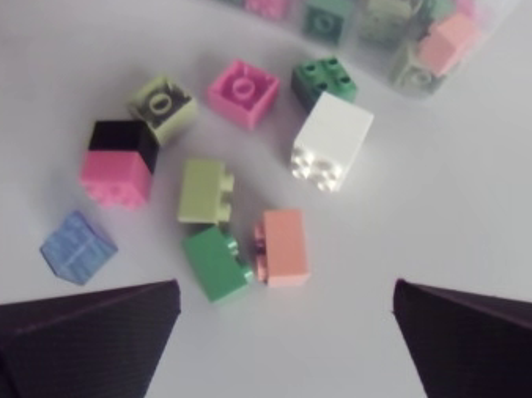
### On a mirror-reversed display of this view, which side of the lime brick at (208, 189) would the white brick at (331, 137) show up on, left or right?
left

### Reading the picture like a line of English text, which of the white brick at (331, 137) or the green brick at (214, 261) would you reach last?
the white brick

